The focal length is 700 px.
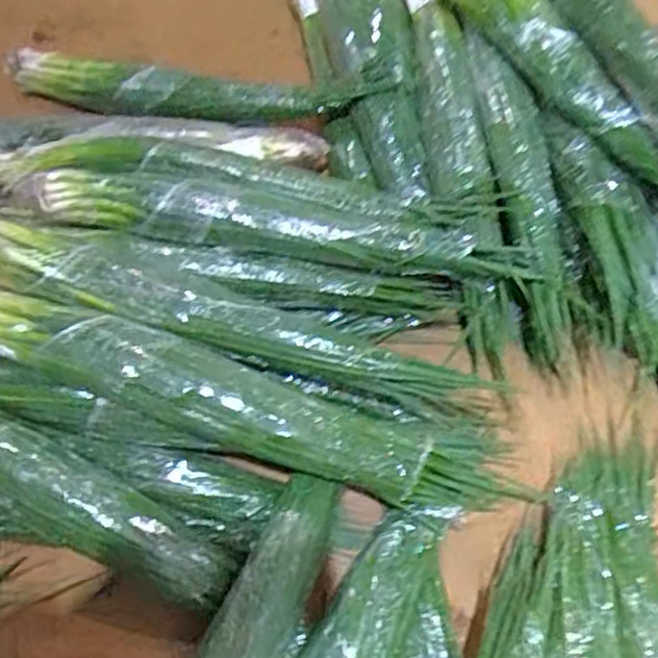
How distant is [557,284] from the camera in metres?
1.05

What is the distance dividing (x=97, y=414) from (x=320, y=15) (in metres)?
0.79

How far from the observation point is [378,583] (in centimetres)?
92.4

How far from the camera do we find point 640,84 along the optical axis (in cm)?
101.0

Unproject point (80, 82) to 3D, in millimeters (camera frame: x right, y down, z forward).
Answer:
(-496, -492, 1377)

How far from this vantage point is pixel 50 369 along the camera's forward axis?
3.081 ft

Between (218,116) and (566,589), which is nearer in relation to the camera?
(566,589)

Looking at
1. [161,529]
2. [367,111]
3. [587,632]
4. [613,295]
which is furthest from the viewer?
[367,111]

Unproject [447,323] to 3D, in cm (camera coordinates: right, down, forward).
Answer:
(18.6, -0.9, 110.8)

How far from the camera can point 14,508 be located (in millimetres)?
944

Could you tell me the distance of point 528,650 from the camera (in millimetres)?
832

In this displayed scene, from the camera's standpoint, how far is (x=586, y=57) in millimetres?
1037

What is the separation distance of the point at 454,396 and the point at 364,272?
0.23m

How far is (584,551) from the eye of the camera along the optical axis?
911 mm

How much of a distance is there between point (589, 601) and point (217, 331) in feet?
1.91

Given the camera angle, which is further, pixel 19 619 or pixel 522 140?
pixel 522 140

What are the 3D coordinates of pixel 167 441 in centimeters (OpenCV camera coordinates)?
(-22.5, 15.6, 98.2)

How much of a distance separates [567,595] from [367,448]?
0.978 ft

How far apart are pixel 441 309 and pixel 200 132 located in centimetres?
52.4

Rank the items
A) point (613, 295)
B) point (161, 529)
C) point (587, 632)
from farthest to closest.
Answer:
point (613, 295)
point (161, 529)
point (587, 632)

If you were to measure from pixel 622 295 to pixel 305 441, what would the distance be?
524 millimetres

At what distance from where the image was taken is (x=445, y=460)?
98.2 centimetres

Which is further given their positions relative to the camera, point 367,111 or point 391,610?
point 367,111
